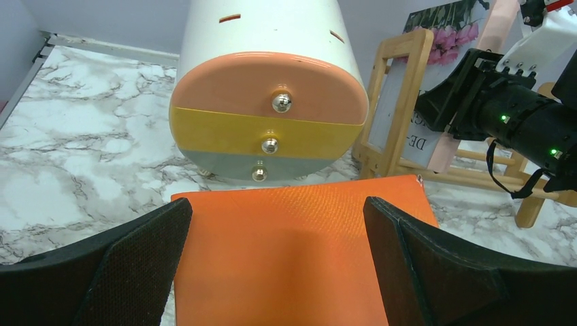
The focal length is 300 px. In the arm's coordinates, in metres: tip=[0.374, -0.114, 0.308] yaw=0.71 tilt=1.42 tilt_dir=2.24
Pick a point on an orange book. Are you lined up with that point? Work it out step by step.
Orange book: pixel (300, 231)
Where the gripper would land, going straight down: (267, 222)
Offset right in the image ≈ 0.021 m
Offset up in the image ≈ -0.003 m
Image right, in the arm's axes = (cos(yaw), sin(yaw)) = (cos(0.71), sin(0.71)) = (0.758, 0.652)
Image up, in the arm's axes = (-sin(yaw), cos(yaw)) = (-0.652, 0.758)
Move = offset right × image right + offset up × image up = 0.021 × (0.758, 0.652) + (-0.003) × (-0.652, 0.758) = (0.018, 0.011) m
Target = tip + move = (0.374, -0.114) + (0.018, 0.011) = (0.392, -0.103) m
Distance to move = √(0.018² + 0.011²) = 0.021 m
Lined up (within 0.02 m)? 0.021 ≥ 0.02, so no
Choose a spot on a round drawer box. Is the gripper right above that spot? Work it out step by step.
Round drawer box: pixel (269, 102)
Where the gripper would land, going straight down: (267, 222)
Offset right in the image ≈ 0.008 m
Offset up in the image ≈ 0.155 m
Image right, in the arm's axes = (cos(yaw), sin(yaw)) = (cos(0.71), sin(0.71)) = (0.758, 0.652)
Image up, in the arm's axes = (-sin(yaw), cos(yaw)) = (-0.652, 0.758)
Move = offset right × image right + offset up × image up = 0.008 × (0.758, 0.652) + 0.155 × (-0.652, 0.758) = (-0.095, 0.123) m
Target = tip + move = (0.374, -0.114) + (-0.095, 0.123) = (0.279, 0.009) m
Distance to move = √((-0.095)² + 0.123²) = 0.155 m
Lined up (within 0.02 m)? 0.155 ≥ 0.02, so no
